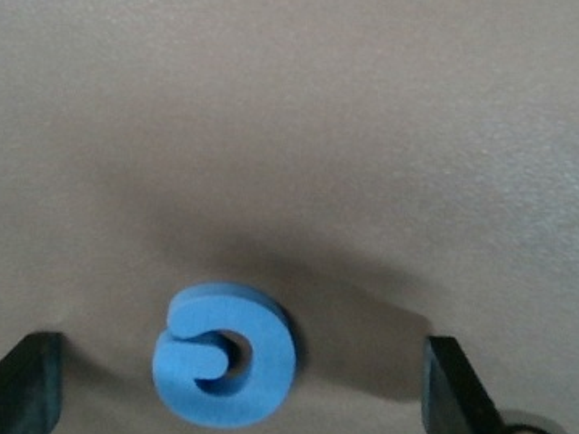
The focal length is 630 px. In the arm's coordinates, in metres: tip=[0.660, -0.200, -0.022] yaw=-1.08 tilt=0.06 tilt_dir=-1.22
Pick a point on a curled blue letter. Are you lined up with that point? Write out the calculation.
Curled blue letter: at (198, 388)
Spot straight below the gripper: (240, 364)
Error right in the image: about -0.009 m
Error up in the image: about 0.006 m (measured parallel to the ground, though from here the point appears below the landing spot)
Image right, in the arm's axes = (cos(yaw), sin(yaw)) = (cos(-1.08), sin(-1.08)) = (0.471, -0.882)
Image up, in the arm's axes = (-sin(yaw), cos(yaw)) = (0.882, 0.471)
Move = error right * image right + error up * image up = -0.009 * (0.471, -0.882) + 0.006 * (0.882, 0.471) = (0.001, 0.011) m
Goal = tip + move = (0.660, -0.200) + (0.001, 0.011) = (0.661, -0.189) m
Distance to move = sqrt(0.001^2 + 0.011^2) = 0.011 m
Lined up (within 0.02 m)? 0.011 < 0.02, so yes
